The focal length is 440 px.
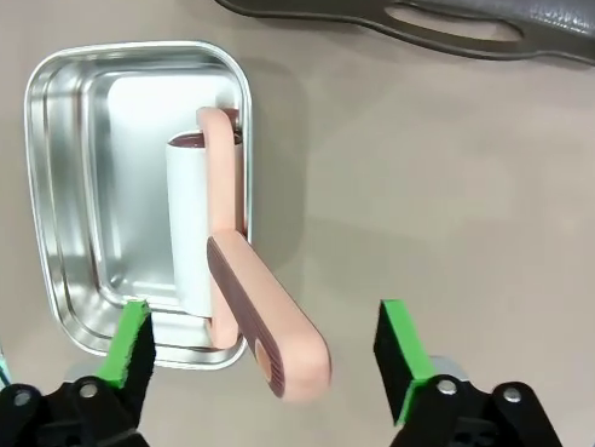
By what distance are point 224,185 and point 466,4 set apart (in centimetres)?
17.6

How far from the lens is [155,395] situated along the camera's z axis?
331mm

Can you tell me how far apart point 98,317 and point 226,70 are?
18.1 centimetres

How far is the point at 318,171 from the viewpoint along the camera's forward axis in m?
0.266

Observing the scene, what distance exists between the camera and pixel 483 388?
317 millimetres

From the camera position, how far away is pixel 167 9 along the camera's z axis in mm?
236

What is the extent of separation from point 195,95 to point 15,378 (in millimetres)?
318

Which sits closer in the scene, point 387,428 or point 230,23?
point 230,23

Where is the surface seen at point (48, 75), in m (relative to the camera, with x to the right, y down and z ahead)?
(-0.136, -0.080, 0.204)

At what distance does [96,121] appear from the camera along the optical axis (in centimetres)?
25.7

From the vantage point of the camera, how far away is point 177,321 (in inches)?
11.13

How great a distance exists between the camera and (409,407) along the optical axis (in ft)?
0.343

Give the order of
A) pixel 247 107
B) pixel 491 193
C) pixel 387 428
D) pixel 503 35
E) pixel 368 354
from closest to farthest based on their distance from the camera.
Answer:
1. pixel 247 107
2. pixel 503 35
3. pixel 491 193
4. pixel 368 354
5. pixel 387 428

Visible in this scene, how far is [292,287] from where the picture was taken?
0.959ft

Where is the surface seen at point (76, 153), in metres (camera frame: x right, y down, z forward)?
(-0.141, -0.044, 0.254)

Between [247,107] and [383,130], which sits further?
[383,130]

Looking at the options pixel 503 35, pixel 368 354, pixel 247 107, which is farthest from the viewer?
pixel 368 354

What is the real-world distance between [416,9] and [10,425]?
0.265m

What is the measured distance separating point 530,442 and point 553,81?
24.1 centimetres

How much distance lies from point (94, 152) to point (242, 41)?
0.119 metres

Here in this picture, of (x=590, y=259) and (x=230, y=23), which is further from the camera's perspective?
(x=590, y=259)

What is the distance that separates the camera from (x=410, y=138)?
257mm

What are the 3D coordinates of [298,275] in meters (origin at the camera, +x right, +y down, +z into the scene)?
(0.001, 0.034, 0.290)
